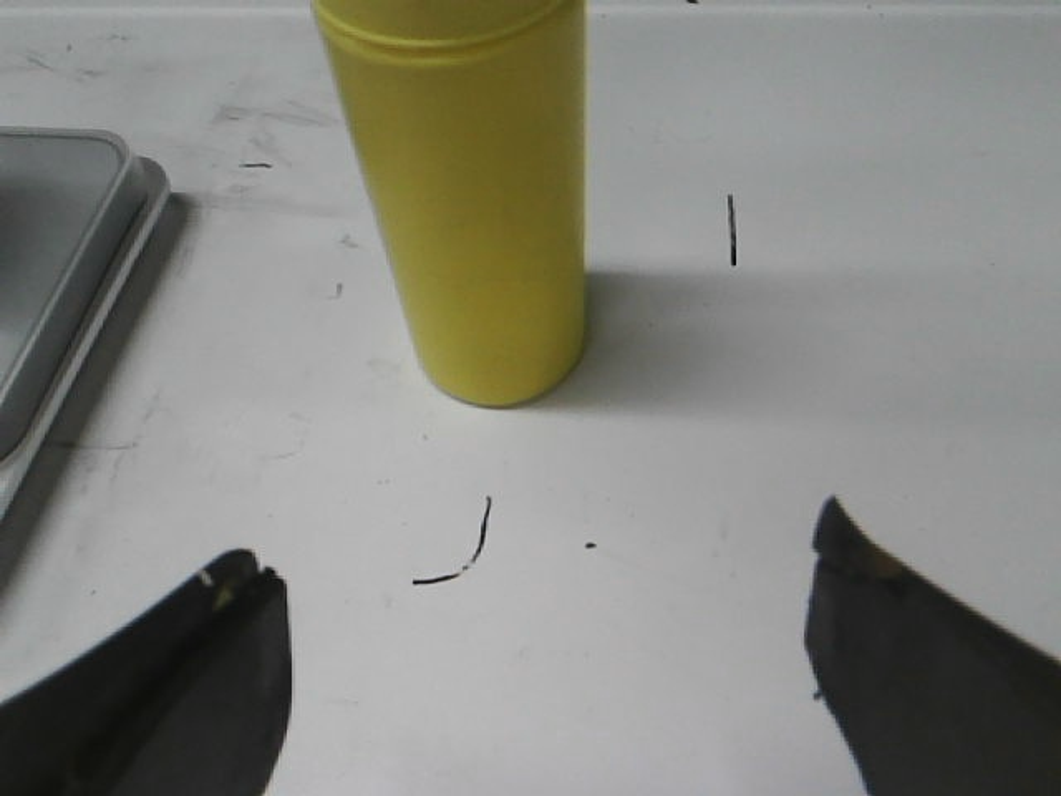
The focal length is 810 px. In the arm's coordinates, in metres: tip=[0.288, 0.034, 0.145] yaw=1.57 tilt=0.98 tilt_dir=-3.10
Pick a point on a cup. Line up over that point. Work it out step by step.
Cup: at (461, 92)
Going straight down, the gripper lands at: (577, 776)
Gap right in the picture ≈ -0.016 m
Gap up in the picture ≈ 0.112 m
Picture right, in the arm's axes = (cos(yaw), sin(yaw)) = (cos(1.57), sin(1.57)) = (0.001, 1.000)
Picture up, in the arm's axes = (-sin(yaw), cos(yaw)) = (-1.000, 0.001)
Move = gap right × picture right + gap up × picture up = -0.016 × (0.001, 1.000) + 0.112 × (-1.000, 0.001) = (-0.112, -0.016) m
New position = tip + move = (0.288, 0.034) + (-0.112, -0.016) = (0.176, 0.018) m
Length of the move = √((-0.112)² + (-0.016)²) = 0.113 m
Lined up already (within 0.02 m)? 0.113 ≥ 0.02, so no
